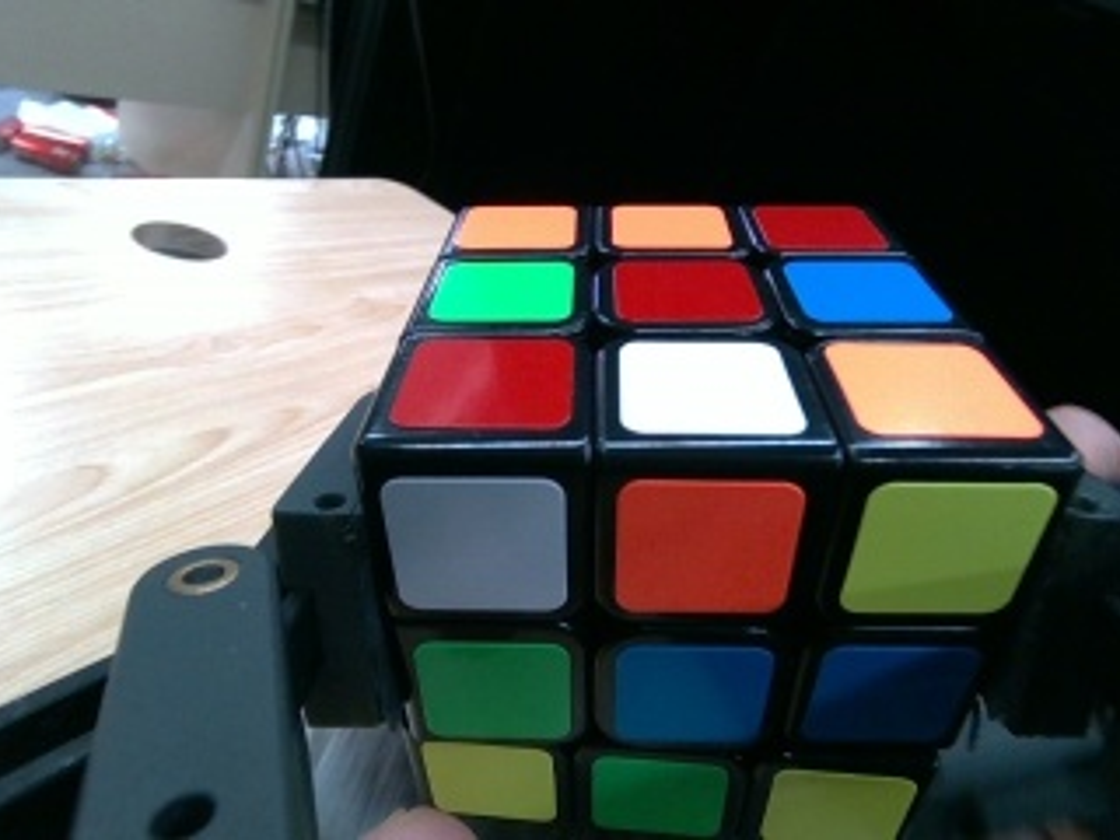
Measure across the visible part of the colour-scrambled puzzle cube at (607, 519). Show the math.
True size ≈ 6.3 cm
Edges: (368, 516), (1047, 525)
Apparent size = √((1047 − 368)² + (525 − 516)²) = 679 px
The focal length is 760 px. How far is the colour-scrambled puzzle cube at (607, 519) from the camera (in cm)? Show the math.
Depth = focal length × true size ÷ apparent size = 760 × 6.3 ÷ 679 = 7.1 cm
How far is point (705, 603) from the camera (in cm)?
7.6
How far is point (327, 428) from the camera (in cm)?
33.9
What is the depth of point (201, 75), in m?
1.619
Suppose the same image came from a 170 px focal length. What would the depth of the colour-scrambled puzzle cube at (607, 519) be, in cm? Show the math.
Depth = focal length × true size ÷ apparent size = 170 × 6.3 ÷ 679 = 1.6 cm
